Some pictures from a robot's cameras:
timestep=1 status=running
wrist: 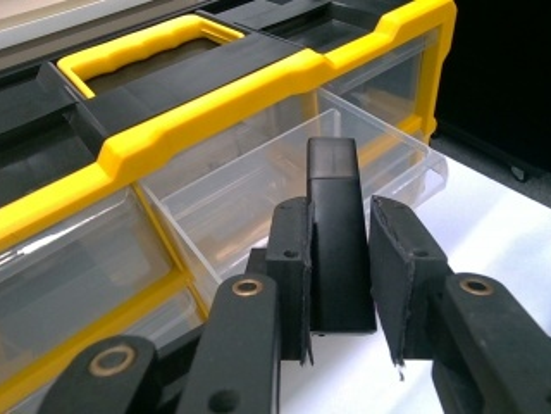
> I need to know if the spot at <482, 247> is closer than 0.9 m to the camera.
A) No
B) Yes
B)
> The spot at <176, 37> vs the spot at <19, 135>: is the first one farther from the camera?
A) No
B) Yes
B)
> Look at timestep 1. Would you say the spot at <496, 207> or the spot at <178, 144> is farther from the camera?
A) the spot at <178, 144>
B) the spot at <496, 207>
B)
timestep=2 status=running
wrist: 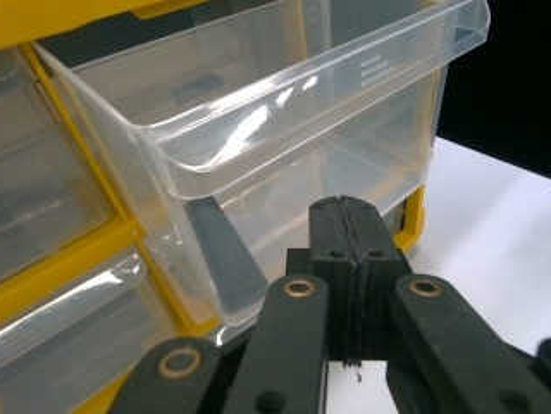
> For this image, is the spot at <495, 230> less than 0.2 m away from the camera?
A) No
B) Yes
A)
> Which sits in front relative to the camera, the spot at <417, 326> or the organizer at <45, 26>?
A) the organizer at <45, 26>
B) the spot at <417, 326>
B)
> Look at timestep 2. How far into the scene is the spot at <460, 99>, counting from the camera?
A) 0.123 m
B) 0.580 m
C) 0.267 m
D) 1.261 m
D)
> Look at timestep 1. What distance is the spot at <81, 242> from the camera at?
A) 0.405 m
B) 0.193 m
B)
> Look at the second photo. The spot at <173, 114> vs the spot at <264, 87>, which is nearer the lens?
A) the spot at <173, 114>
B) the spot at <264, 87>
B)
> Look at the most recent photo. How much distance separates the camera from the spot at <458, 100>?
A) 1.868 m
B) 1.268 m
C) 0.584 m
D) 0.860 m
B)
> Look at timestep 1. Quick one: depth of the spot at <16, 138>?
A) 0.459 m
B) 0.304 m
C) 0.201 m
C)
